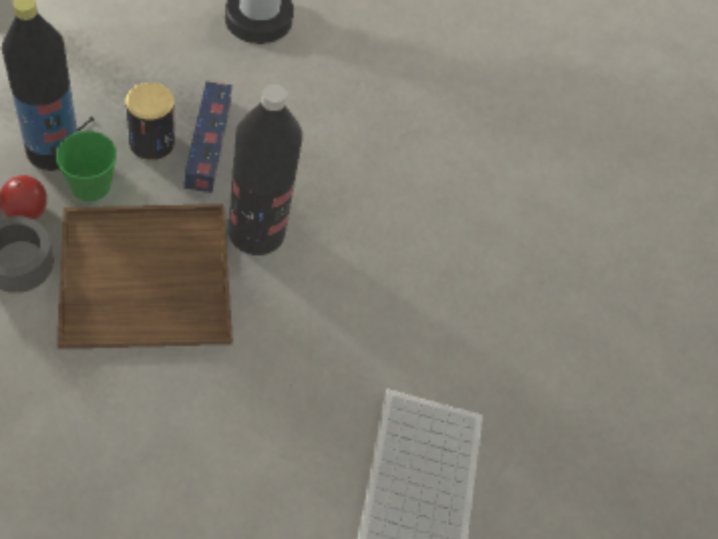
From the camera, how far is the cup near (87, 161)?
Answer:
Around 4.4 ft
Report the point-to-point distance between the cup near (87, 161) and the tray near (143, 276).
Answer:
Around 0.7 ft
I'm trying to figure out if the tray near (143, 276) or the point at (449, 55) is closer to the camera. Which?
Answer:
The tray near (143, 276)
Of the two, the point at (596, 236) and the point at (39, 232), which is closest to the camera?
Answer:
The point at (39, 232)
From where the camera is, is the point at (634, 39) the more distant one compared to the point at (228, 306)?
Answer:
Yep
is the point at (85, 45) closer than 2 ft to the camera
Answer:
Nope
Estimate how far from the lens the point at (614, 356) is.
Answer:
Around 4.4 ft
